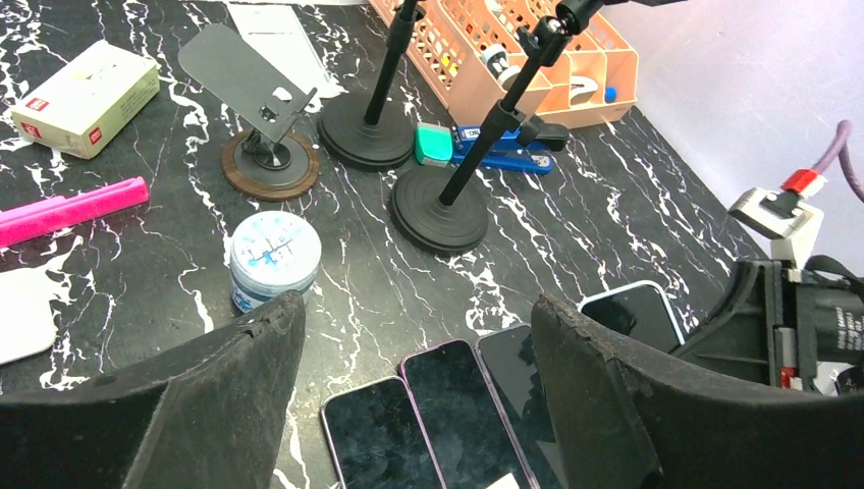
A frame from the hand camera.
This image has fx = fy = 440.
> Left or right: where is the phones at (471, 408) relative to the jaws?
right
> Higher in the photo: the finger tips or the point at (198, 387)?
the finger tips
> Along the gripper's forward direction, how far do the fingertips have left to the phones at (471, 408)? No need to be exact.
5 cm
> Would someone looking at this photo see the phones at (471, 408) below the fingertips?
yes
